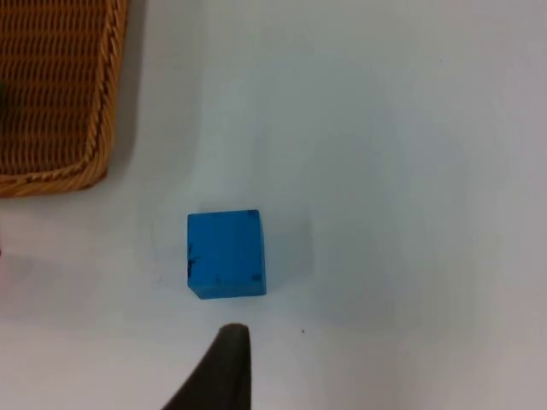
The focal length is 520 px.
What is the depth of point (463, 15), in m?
0.456
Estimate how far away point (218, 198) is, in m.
0.409
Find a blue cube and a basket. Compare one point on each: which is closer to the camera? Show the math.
Blue cube: pixel (226, 254), depth ≈ 34.2 cm
Basket: pixel (51, 94), depth ≈ 43.2 cm
Depths: 34.2 < 43.2
Closer to the camera: blue cube
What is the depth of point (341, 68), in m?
0.444
